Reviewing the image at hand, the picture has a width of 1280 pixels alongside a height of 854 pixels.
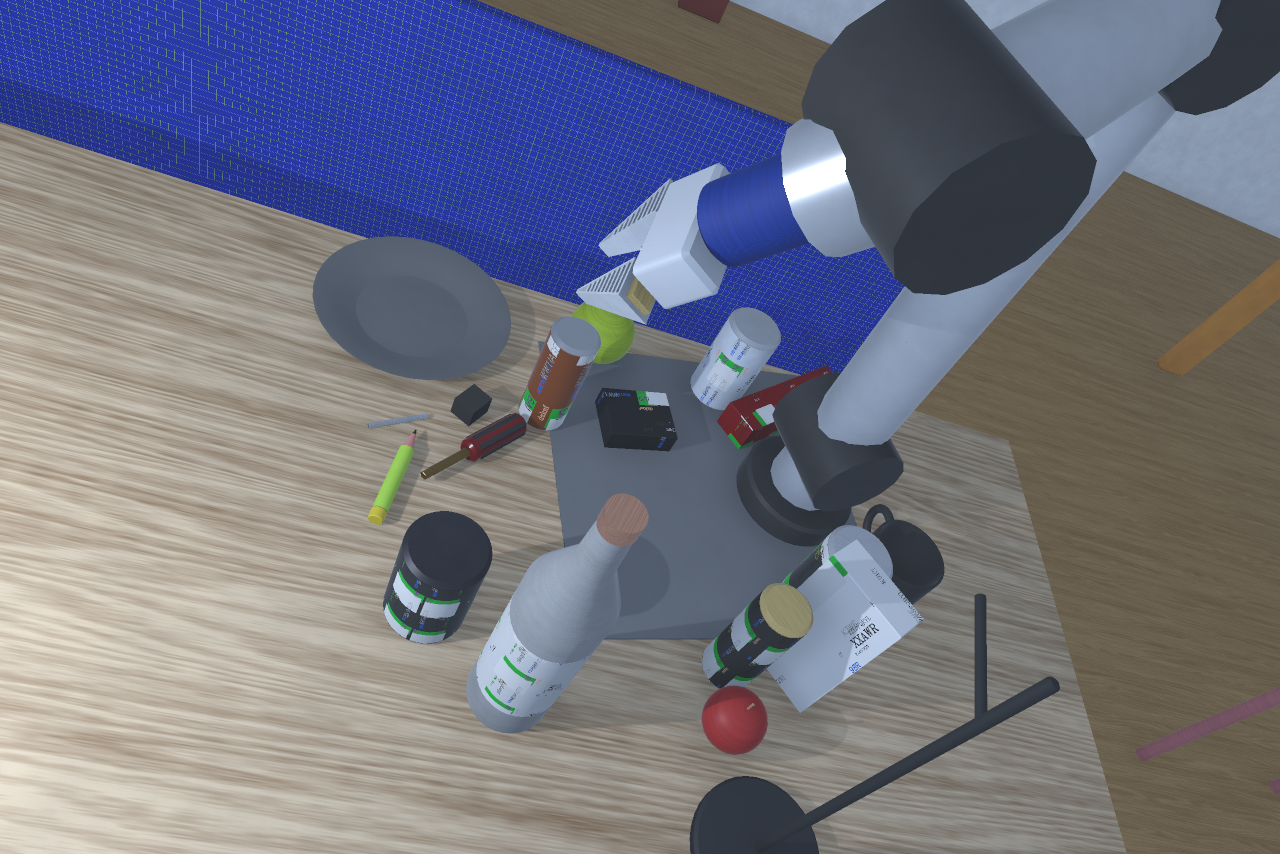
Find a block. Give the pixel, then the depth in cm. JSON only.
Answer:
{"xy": [471, 405], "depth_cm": 93.9}

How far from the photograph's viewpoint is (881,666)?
0.96 meters

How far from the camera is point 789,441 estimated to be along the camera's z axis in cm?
96.9

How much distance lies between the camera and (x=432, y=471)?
2.884ft

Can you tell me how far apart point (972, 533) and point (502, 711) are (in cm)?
68.1

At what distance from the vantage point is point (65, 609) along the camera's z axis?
700 millimetres

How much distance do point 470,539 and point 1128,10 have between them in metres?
0.58

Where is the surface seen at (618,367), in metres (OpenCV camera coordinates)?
(-0.026, -0.072, 1.085)

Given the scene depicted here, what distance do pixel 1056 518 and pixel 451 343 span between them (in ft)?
6.23

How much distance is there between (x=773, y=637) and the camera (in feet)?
2.56

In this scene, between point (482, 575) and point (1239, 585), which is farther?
point (1239, 585)

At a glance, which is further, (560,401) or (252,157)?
(252,157)

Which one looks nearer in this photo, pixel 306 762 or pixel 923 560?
pixel 306 762

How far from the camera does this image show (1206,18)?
1.720ft

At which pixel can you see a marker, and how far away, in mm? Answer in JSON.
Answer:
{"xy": [392, 481], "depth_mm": 858}

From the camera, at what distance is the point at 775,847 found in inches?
30.67

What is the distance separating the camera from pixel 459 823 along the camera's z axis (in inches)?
27.97

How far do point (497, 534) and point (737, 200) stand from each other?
48.1cm

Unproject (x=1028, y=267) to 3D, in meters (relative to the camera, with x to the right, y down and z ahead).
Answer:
(0.317, -0.130, 0.728)
